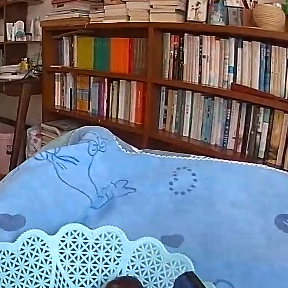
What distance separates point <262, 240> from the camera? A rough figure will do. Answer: Approx. 44 cm.
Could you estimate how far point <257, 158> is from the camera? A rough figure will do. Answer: Approx. 138 cm.
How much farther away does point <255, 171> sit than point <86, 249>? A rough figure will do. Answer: Approx. 29 cm.
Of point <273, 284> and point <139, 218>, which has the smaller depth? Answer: Point <273, 284>.
